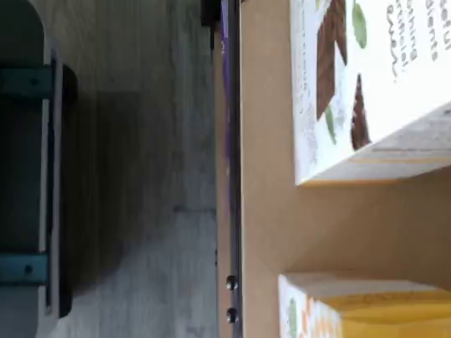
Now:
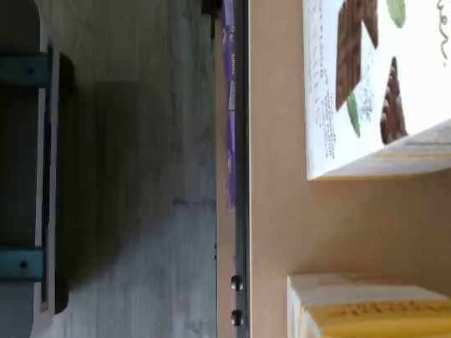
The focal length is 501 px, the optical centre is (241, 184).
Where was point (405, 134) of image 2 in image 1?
[369, 141]
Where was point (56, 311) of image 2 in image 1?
[60, 315]
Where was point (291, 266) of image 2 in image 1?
[284, 266]
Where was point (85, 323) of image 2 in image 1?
[88, 329]
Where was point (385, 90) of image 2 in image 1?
[353, 102]
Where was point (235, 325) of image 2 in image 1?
[231, 322]
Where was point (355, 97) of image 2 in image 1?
[331, 108]
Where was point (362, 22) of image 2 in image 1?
[335, 41]
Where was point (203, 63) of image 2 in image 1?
[203, 72]
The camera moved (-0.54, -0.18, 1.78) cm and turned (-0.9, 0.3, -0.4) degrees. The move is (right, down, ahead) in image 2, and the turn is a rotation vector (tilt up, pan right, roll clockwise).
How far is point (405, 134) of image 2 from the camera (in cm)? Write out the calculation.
In image 1: (369, 141)
Lens distortion: small
With the camera's turn undone = (369, 141) rotated by (0.9, -0.3, 0.4) degrees = (367, 134)
Parallax in x = 367 - 405 = -38 px
Pixels from centre = 367 - 241 = 126 px
Depth = (focal length × move right - pixels from centre × move ahead) / parallax = (501 × (-0.54) - 126 × 1.78) / (-38) = (-270.54 - 224.28) / (-38) = -494.82 / (-38) = 13.0 cm
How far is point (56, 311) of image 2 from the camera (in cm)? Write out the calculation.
In image 1: (60, 315)
Lens distortion: small
With the camera's turn undone = (60, 315) rotated by (0.9, -0.3, 0.4) degrees = (57, 306)
Parallax in y = 306 - 311 = -5 px, too small to triangulate
Depth ≈ 80.5 cm
